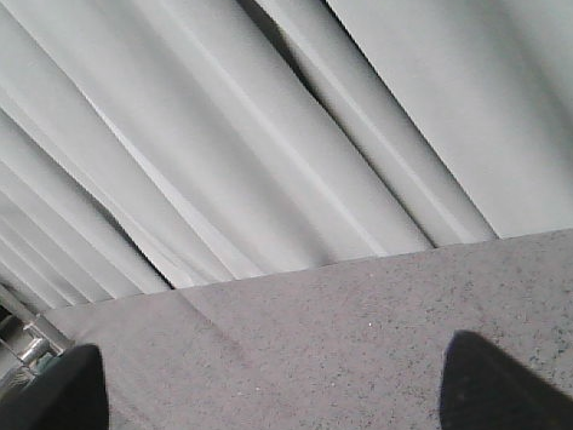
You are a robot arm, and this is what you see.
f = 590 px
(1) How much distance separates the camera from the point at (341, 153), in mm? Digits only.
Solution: 602
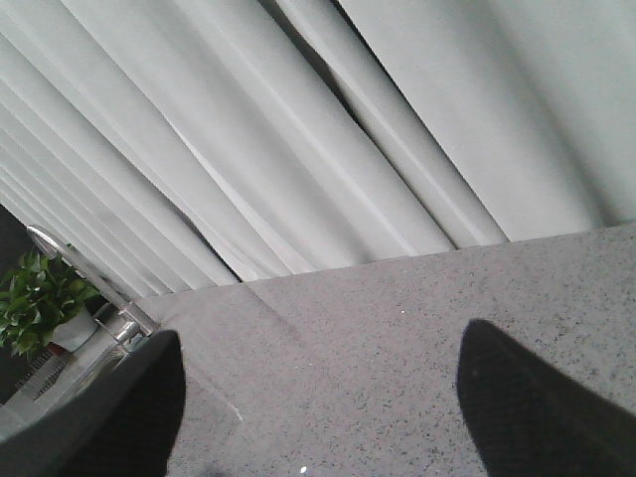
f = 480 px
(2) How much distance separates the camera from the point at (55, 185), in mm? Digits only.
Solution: 1338
